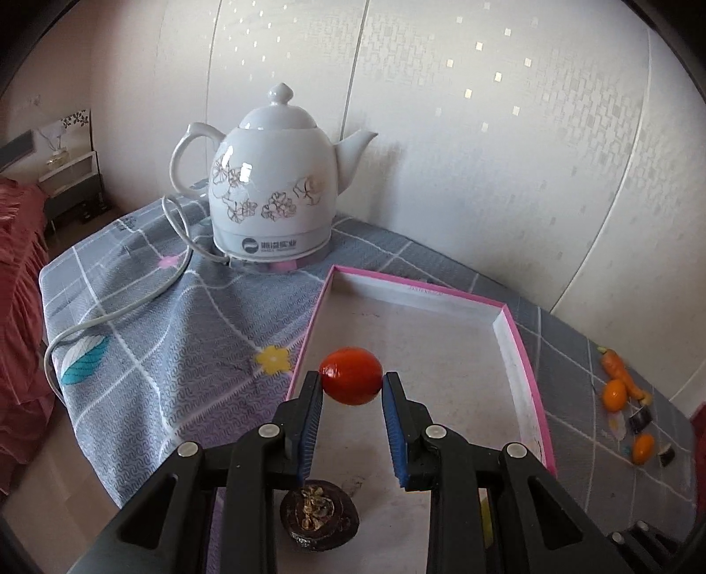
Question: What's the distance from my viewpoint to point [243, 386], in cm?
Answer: Close to 18 cm.

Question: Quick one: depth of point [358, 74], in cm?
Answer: Roughly 28 cm.

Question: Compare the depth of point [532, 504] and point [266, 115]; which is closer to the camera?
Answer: Pretty sure it's point [532, 504].

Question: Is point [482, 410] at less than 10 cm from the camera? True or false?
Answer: false

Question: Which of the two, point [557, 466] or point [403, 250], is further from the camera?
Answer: Point [403, 250] sits farther back.

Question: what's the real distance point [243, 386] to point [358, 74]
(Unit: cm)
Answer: Estimated: 42 cm.

